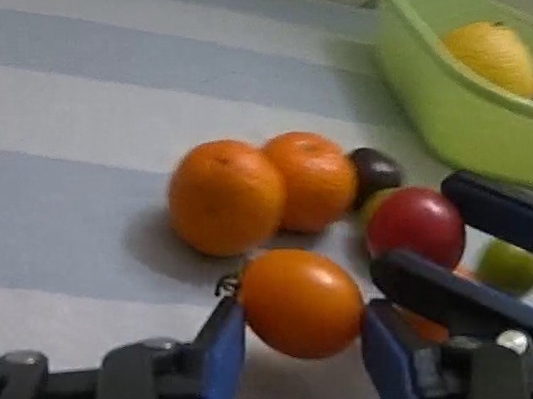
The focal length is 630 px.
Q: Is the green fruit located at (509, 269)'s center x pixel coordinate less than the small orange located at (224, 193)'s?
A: no
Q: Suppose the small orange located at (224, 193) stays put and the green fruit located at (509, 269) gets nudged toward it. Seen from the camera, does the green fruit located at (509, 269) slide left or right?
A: left
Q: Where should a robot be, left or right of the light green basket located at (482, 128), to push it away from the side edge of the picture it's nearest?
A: right
